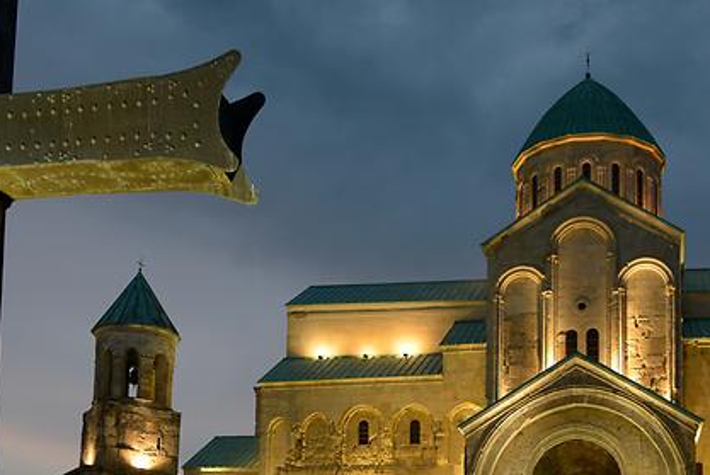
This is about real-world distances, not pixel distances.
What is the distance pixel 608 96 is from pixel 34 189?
43.9 metres

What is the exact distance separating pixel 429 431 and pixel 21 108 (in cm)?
3962

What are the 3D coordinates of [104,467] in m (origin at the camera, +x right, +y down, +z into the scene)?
(-10.30, 9.48, 47.85)

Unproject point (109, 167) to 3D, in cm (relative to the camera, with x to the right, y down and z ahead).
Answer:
(-153, -43, 742)

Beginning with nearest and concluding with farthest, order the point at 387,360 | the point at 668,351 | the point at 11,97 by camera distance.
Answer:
the point at 11,97 < the point at 668,351 < the point at 387,360

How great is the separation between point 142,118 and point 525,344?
37.5m

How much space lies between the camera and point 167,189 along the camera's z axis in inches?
301

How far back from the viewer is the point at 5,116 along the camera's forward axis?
755 cm

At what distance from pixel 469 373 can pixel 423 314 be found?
17.0ft

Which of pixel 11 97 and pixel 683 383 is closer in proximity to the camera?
pixel 11 97

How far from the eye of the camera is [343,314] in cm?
5140

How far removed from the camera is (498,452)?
38.4 meters

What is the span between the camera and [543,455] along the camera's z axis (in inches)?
1580

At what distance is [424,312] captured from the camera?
50446 millimetres

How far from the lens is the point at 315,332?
51.5 metres

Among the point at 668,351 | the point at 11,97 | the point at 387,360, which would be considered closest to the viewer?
the point at 11,97

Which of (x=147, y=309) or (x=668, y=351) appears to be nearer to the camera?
(x=668, y=351)

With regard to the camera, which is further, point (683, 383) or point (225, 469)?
point (225, 469)

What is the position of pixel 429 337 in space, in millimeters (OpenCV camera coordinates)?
(3245, 4357, 50157)

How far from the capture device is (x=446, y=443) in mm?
45245

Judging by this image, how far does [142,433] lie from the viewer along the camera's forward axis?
49147mm

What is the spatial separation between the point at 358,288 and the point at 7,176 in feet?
150

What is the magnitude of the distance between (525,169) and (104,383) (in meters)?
19.9
